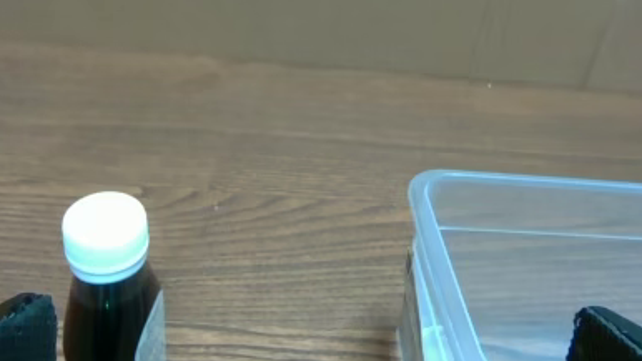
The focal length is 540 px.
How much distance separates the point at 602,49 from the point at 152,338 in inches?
23.30

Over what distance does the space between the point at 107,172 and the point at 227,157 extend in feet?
0.302

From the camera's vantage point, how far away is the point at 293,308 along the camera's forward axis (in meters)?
0.319

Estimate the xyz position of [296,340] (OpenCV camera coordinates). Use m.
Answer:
(-0.013, 0.086, 0.302)

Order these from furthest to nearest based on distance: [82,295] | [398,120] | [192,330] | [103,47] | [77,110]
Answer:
[103,47], [398,120], [77,110], [192,330], [82,295]

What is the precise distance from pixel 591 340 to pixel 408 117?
0.454 meters

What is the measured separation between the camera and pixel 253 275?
1.105 ft

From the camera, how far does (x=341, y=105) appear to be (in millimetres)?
539

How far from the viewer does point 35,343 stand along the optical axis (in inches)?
3.59

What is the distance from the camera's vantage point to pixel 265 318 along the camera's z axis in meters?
0.311

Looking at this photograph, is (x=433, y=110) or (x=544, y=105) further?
(x=544, y=105)

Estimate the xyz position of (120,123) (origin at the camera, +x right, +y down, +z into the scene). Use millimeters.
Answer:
(-173, -49, 461)

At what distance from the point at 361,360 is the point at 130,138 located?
0.265m

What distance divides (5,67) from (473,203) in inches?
18.79

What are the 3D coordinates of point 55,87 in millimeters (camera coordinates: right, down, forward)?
(-251, -88, 499)

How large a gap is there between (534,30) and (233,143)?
0.370m

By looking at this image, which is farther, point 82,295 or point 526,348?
point 526,348

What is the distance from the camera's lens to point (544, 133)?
1.767 feet

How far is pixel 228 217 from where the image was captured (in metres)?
0.378

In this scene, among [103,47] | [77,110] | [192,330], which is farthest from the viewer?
[103,47]

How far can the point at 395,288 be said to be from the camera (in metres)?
0.343

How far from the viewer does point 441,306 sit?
0.684ft

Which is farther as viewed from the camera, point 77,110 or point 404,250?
point 77,110
